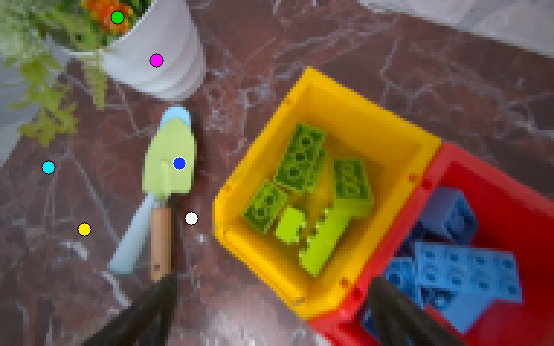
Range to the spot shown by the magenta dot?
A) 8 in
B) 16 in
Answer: A
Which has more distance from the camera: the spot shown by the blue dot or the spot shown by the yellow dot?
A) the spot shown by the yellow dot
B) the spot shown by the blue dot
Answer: A
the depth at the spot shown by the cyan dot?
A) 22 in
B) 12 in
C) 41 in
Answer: B
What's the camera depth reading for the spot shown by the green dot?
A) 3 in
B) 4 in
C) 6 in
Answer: C
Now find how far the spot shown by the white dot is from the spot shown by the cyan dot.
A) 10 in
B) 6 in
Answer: A
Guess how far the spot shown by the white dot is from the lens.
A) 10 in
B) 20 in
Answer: A
